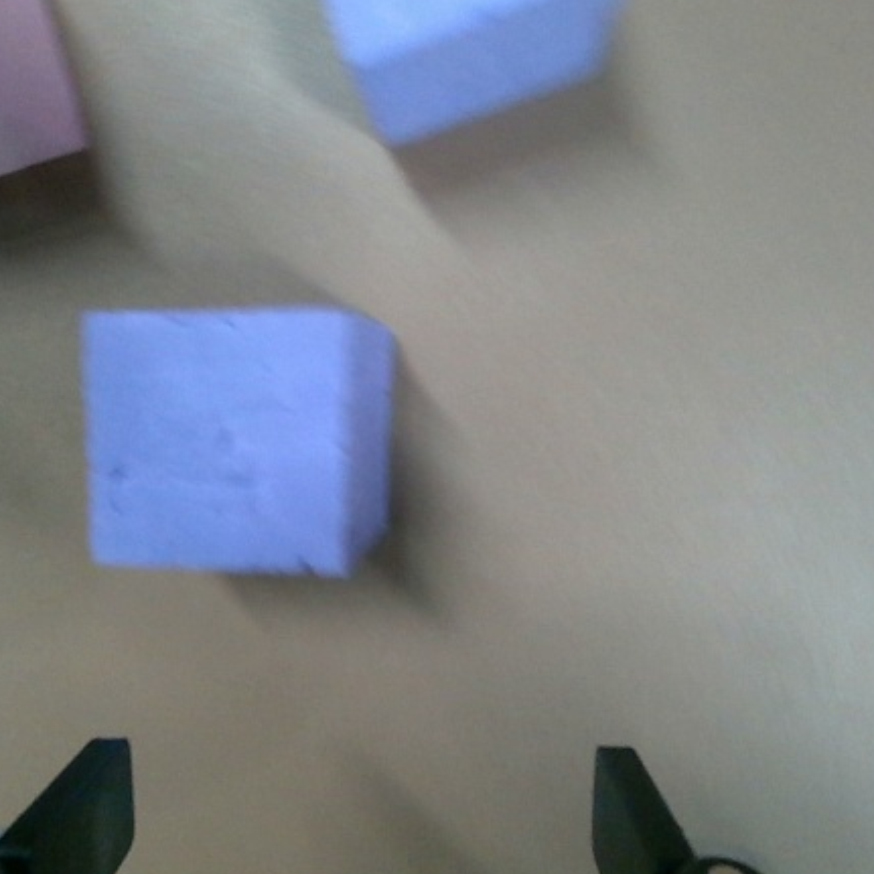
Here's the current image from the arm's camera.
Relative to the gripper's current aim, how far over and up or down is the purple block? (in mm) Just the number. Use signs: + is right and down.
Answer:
[-29, -72]
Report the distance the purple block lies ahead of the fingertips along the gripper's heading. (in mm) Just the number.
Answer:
17
